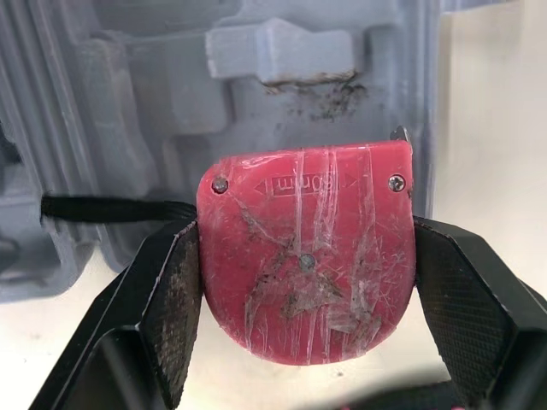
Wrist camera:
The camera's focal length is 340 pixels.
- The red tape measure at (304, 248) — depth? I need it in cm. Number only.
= 8.7
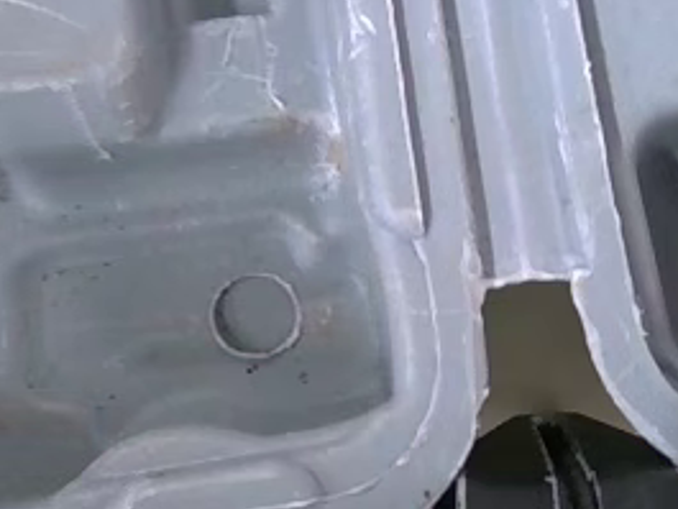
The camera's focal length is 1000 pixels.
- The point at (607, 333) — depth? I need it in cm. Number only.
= 8.5
